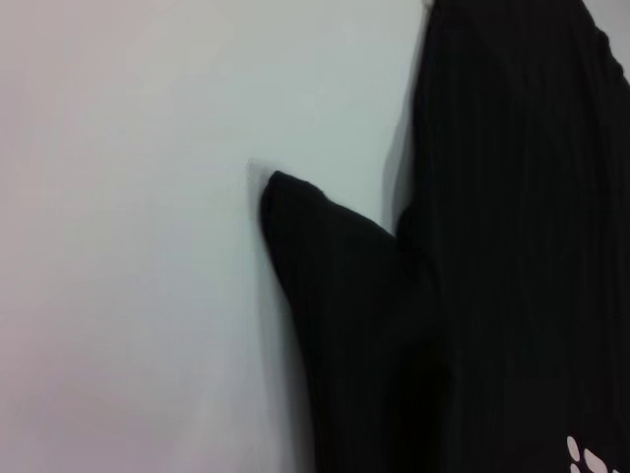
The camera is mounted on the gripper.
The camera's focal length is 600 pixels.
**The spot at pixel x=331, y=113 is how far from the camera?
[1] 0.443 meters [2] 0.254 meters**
[2] 0.254 meters

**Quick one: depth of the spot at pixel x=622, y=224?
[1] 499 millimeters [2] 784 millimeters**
[1] 499 millimeters

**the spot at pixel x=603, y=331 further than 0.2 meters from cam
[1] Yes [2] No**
[1] Yes

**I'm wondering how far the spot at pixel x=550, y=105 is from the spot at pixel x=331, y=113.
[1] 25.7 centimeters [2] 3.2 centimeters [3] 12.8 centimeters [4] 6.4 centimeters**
[1] 25.7 centimeters

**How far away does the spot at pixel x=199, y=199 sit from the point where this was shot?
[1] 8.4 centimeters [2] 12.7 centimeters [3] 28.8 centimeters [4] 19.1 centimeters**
[4] 19.1 centimeters

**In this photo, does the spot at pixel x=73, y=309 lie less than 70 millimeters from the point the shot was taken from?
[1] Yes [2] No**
[2] No

